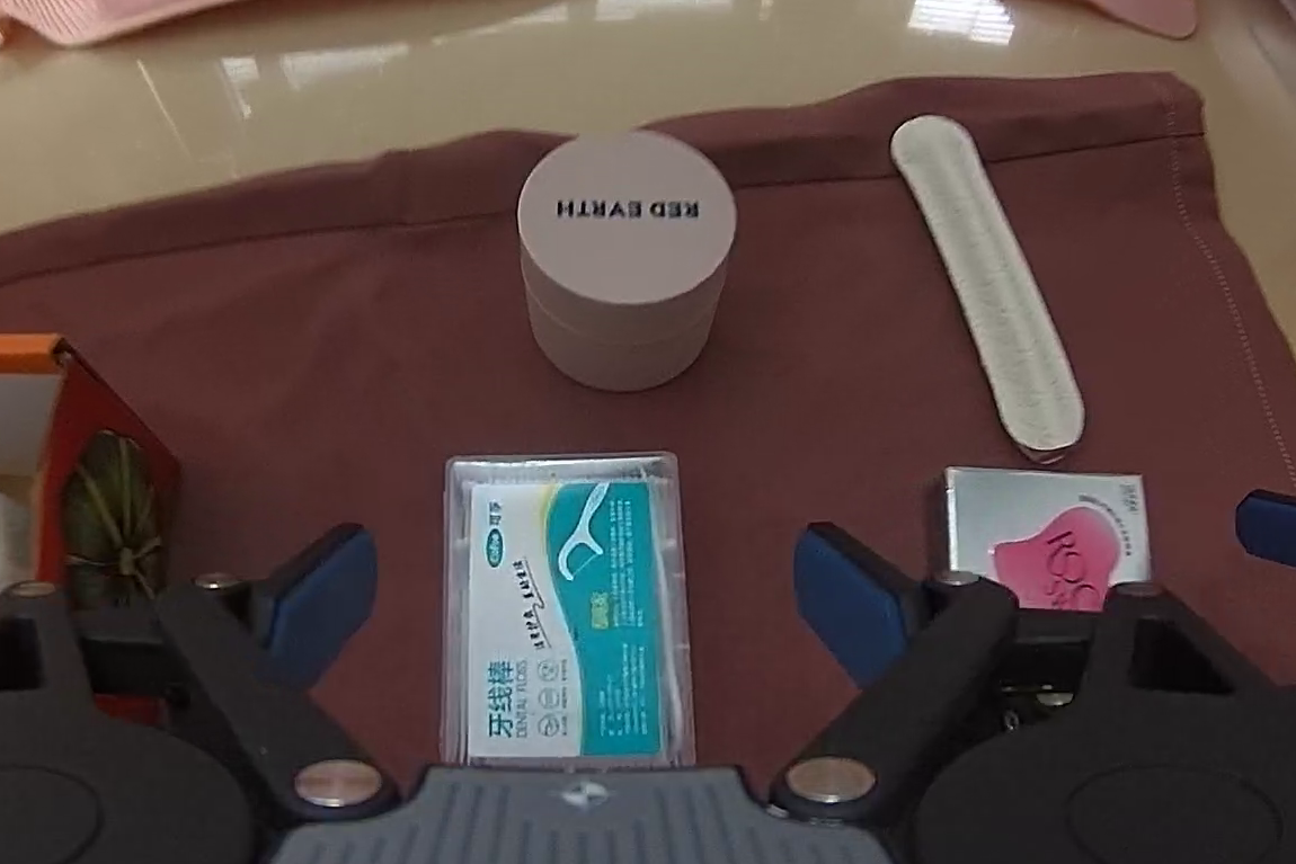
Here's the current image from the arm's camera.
How much is the width of the round beige box?
Options: 3.1 centimeters | 5.1 centimeters | 1.9 centimeters | 1.2 centimeters
Answer: 5.1 centimeters
Which is farther out, the maroon cloth or the round beige box?
Options: the maroon cloth | the round beige box
Answer: the maroon cloth
Judging from the image, how far is the long white strip @ (990, 317) from the round beige box @ (626, 260)?
Options: 12.2 centimeters | 7.3 centimeters
Answer: 12.2 centimeters
